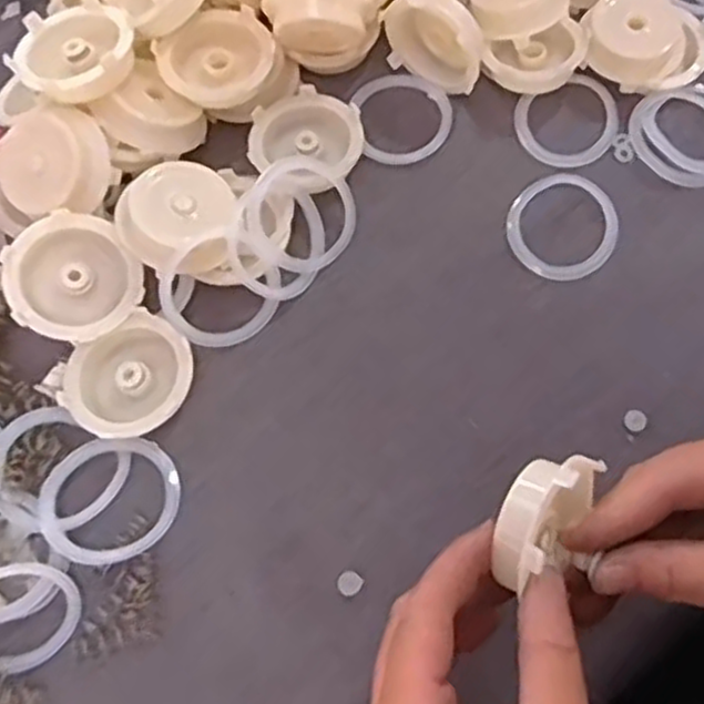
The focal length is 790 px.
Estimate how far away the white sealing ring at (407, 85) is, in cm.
40.4
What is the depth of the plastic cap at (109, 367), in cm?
34.5
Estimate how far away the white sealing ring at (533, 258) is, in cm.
37.8
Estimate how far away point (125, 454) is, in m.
0.322
